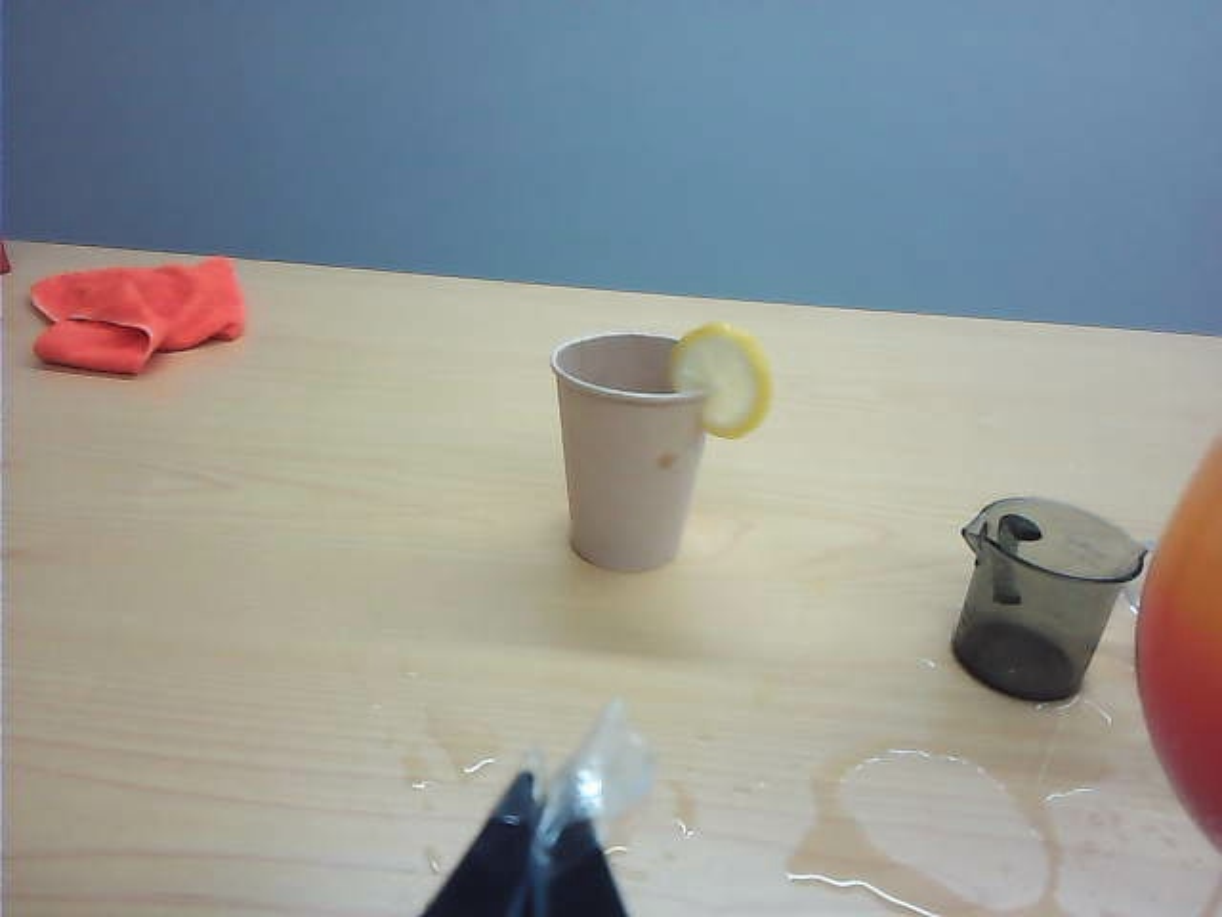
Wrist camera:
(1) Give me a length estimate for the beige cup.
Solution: About 11.1 cm.
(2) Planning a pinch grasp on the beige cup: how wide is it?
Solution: About 6.1 cm.
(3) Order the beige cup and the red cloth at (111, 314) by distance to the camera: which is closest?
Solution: The beige cup.
